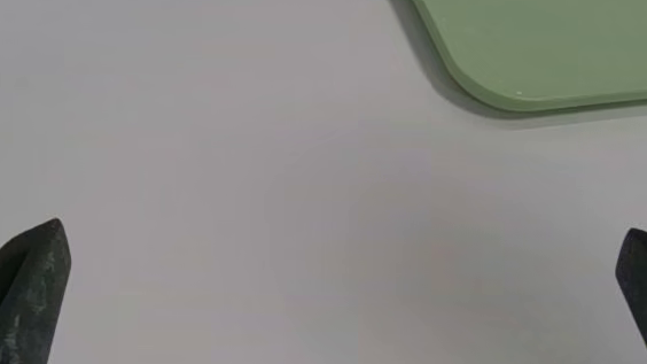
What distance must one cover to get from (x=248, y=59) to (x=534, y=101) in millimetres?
137

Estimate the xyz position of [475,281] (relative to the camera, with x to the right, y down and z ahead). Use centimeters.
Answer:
(6.2, 4.1, 30.3)

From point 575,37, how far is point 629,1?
0.052 m

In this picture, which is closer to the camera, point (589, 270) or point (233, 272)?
point (233, 272)

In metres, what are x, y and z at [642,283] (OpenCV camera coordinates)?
(0.050, 0.016, 0.118)

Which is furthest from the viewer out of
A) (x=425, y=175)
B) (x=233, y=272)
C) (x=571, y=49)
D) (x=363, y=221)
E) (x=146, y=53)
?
(x=571, y=49)

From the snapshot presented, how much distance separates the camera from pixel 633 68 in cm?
40.0

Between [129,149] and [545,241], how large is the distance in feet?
0.601

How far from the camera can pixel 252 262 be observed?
0.292m

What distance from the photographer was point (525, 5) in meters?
0.419

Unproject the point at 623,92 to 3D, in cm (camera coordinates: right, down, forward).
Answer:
(14.6, -4.3, 37.7)

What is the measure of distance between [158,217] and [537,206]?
16.5cm

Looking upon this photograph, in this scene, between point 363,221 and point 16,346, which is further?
point 363,221

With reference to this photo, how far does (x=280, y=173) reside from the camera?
323 mm

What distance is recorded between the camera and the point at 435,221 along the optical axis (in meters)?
0.320

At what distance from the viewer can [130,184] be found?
30.7cm

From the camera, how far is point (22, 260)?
0.349ft

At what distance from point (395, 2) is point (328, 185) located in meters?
0.133

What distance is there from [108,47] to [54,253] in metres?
0.259

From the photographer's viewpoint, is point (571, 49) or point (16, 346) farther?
point (571, 49)

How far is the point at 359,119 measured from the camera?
0.350 m

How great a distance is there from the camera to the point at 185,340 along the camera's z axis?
0.266 meters

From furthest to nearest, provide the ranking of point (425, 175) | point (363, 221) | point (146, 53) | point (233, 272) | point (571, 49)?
1. point (571, 49)
2. point (146, 53)
3. point (425, 175)
4. point (363, 221)
5. point (233, 272)
